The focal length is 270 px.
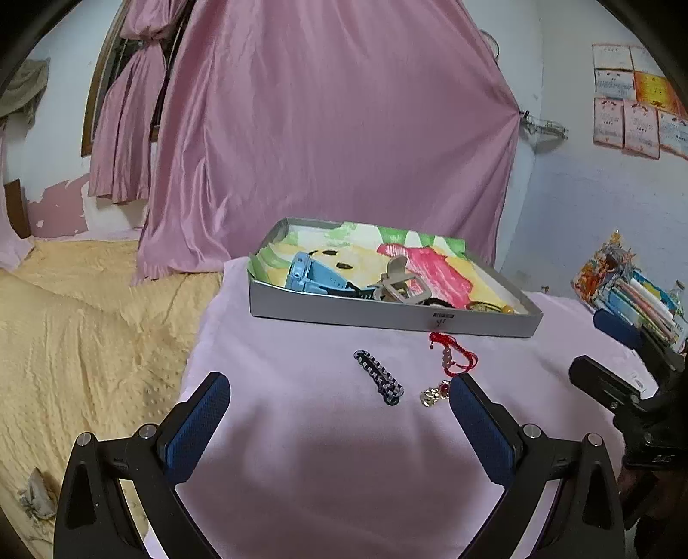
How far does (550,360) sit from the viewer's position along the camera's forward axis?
246mm

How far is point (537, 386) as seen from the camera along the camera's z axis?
205 mm

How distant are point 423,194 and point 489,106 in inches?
23.67

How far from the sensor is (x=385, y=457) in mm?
138

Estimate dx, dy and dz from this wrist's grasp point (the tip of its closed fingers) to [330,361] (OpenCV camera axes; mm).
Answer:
(-8, 14, 73)

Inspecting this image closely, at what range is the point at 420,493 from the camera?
0.117 meters

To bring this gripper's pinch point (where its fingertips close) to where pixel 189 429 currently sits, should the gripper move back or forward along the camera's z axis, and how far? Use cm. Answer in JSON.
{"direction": "back", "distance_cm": 6.3}

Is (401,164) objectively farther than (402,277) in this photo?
Yes

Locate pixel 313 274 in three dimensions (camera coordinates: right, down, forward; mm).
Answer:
(-30, -28, 289)

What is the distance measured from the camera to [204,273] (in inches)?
27.66

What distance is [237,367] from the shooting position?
0.178 meters

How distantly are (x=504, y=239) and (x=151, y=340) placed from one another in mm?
1675

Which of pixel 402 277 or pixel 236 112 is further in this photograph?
pixel 236 112

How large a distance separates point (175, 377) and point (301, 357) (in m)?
0.381

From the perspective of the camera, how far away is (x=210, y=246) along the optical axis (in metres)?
0.730

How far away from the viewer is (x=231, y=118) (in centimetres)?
73.6

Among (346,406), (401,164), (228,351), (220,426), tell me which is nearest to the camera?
(220,426)

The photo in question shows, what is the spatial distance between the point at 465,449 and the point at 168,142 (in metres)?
1.134

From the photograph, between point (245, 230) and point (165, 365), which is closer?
point (165, 365)

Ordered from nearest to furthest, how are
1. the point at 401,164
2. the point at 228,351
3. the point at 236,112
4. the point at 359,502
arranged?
1. the point at 359,502
2. the point at 228,351
3. the point at 236,112
4. the point at 401,164

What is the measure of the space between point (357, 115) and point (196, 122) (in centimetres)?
61.7

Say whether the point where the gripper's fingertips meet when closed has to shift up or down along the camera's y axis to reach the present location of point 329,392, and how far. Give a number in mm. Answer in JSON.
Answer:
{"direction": "down", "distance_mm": 30}

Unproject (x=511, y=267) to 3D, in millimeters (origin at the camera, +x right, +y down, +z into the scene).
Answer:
(1017, -191, 1333)

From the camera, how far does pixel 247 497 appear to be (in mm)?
101

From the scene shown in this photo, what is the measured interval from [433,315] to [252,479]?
202 mm

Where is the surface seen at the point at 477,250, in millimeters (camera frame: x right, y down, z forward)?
(698, -254, 1207)

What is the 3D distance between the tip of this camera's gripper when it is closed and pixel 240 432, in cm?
7.3
